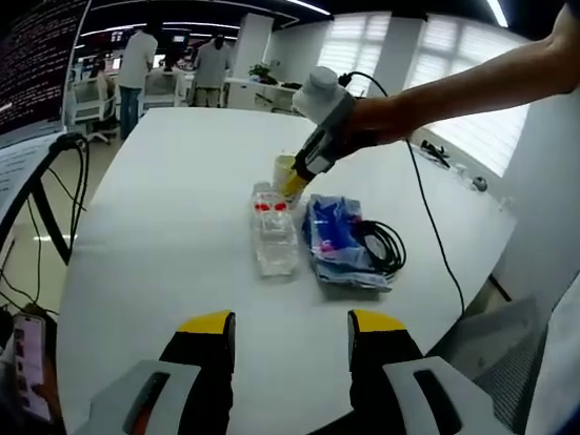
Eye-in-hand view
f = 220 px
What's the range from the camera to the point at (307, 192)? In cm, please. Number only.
47.9
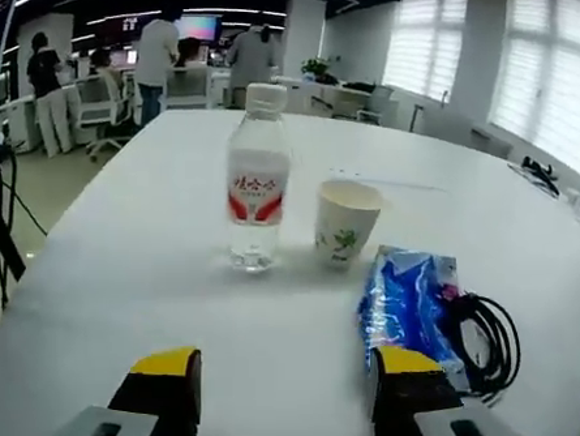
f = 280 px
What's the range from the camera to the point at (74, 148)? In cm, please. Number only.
251.5
